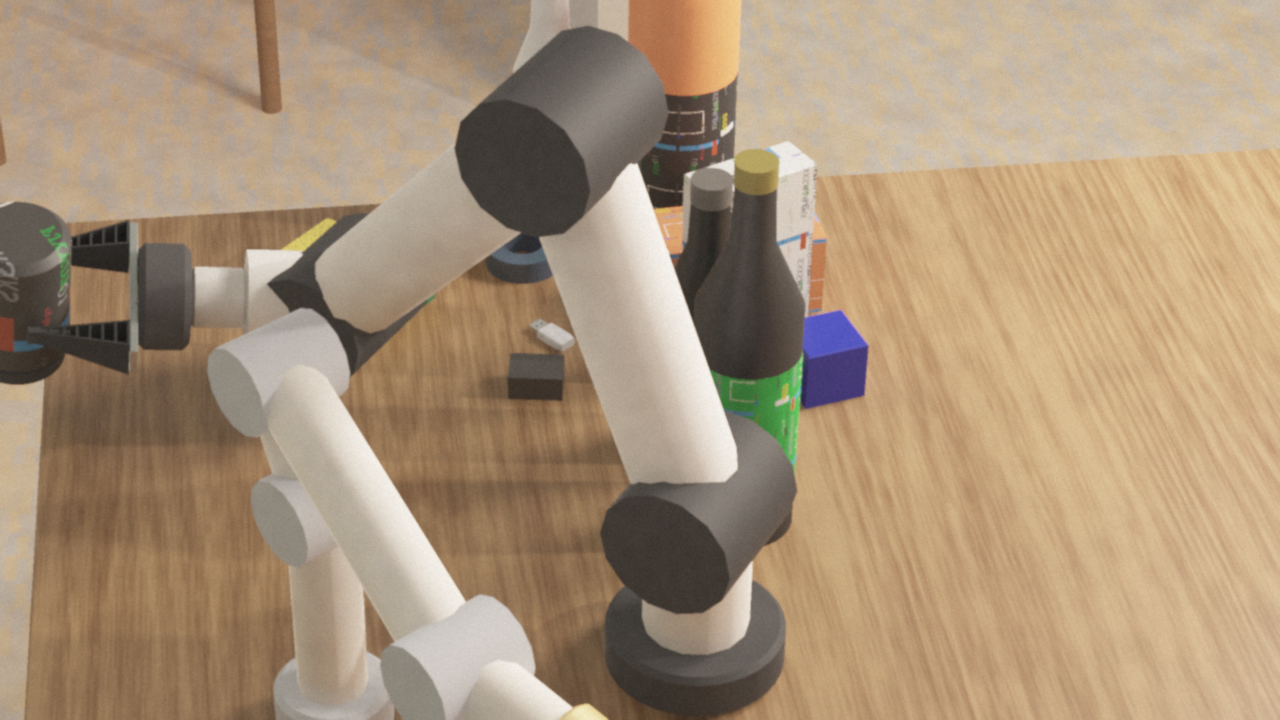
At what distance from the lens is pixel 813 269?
2158mm

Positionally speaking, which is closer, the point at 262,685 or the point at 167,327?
the point at 262,685

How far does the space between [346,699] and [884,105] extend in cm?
218.9

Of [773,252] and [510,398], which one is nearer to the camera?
[773,252]

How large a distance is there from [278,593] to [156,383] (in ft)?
0.879

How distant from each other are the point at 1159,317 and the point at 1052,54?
1800 millimetres

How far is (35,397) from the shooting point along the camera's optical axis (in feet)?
10.624

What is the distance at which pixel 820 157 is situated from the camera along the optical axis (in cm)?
369.7

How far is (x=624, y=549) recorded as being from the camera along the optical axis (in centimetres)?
175.8

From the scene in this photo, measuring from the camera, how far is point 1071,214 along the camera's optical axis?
2.305 metres

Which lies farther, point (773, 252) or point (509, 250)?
point (509, 250)

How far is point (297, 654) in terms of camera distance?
5.749ft

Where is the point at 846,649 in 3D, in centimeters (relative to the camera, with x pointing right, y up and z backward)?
(14.0, -19.7, -186.4)

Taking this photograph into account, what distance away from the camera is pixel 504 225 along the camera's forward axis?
1658 mm

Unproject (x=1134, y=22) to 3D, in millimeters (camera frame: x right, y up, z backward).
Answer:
(722, 493, -4010)

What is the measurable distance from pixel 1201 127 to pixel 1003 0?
1.389 ft

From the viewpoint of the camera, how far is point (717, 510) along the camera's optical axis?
67.84 inches

